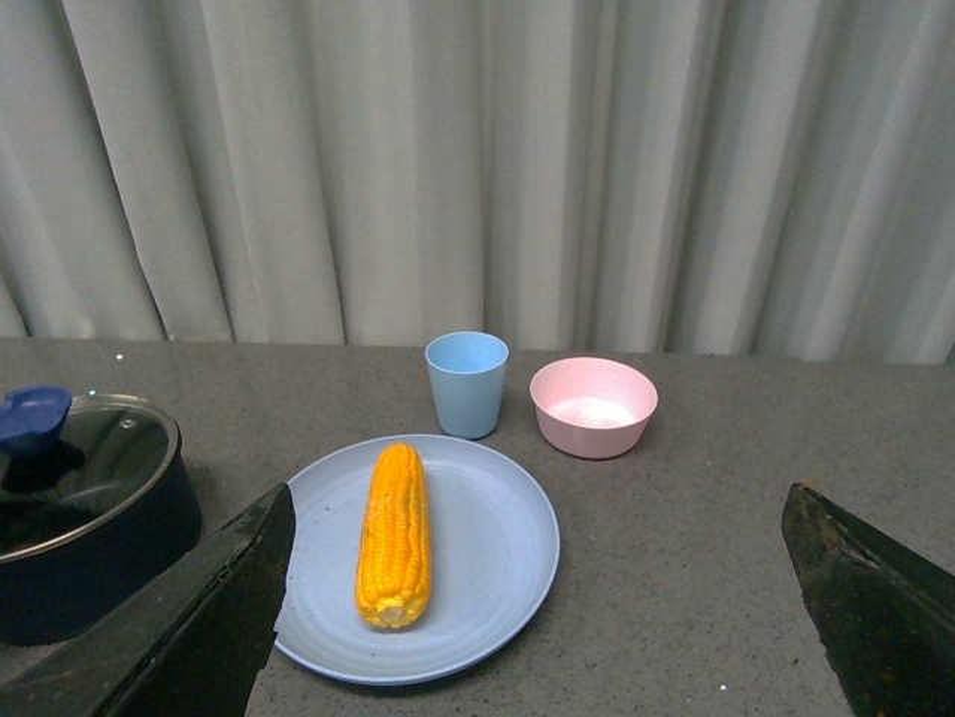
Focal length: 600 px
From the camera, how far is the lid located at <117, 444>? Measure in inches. It's roughly 18.4 inches from the lens.
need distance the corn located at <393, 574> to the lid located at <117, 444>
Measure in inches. Somewhere around 10.2 inches.
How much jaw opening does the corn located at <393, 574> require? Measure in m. My estimate is 0.046 meters.
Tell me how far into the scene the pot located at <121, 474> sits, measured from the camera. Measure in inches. That's 18.0 inches.
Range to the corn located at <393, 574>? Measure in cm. 37.5 centimeters.
